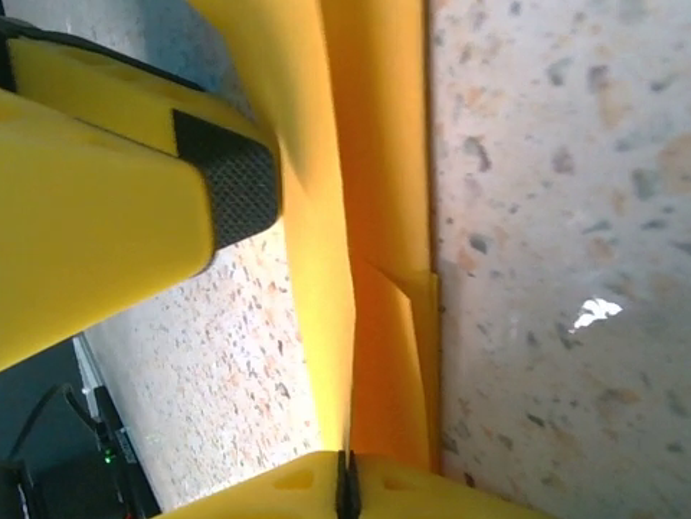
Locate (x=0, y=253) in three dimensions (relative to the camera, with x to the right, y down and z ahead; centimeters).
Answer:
(-4.0, -0.1, 6.5)

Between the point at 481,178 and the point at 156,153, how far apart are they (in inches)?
1.66

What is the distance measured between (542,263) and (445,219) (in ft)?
0.05

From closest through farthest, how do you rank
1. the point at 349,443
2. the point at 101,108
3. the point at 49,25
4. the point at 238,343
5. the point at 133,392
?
the point at 349,443 → the point at 101,108 → the point at 238,343 → the point at 49,25 → the point at 133,392

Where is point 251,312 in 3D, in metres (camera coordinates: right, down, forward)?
(-0.023, 0.013, 0.140)

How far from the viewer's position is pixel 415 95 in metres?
0.07

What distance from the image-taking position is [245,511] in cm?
6.9

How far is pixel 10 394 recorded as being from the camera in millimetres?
659

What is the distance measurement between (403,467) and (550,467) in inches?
0.90

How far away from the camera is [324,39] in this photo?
7.4 cm

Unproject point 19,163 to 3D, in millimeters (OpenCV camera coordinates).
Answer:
(-37, -11, 64)

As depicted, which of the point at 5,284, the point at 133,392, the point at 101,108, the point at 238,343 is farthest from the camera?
the point at 133,392

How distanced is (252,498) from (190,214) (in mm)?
38

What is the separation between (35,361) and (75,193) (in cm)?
69.8

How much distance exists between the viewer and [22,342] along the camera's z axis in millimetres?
69

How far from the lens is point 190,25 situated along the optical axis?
132 mm

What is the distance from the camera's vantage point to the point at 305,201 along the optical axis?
94 millimetres

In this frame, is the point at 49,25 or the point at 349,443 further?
the point at 49,25

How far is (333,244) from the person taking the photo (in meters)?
0.09

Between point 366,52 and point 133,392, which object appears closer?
point 366,52

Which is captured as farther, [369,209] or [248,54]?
[248,54]

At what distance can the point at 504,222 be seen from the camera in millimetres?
64

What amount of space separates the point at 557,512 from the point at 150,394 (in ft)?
0.91
